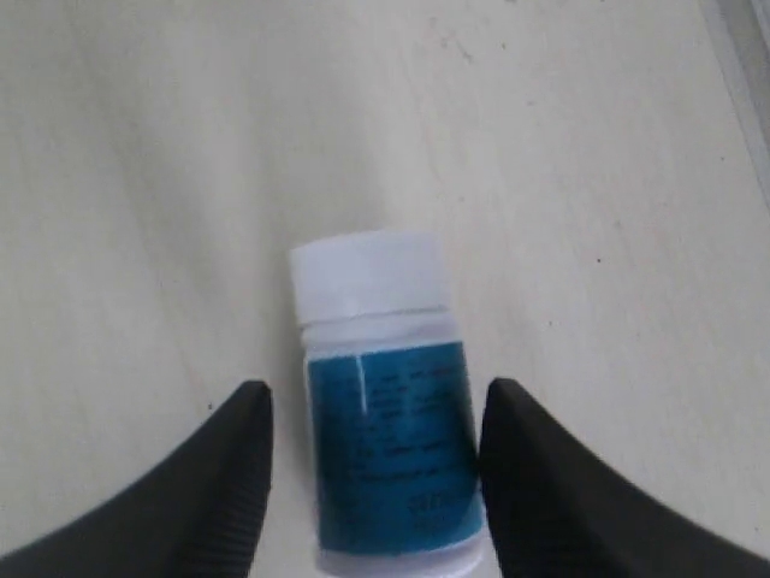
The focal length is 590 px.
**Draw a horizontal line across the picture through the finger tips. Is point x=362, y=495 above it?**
no

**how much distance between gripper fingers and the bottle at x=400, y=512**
1.9 centimetres

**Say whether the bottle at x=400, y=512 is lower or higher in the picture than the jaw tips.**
lower

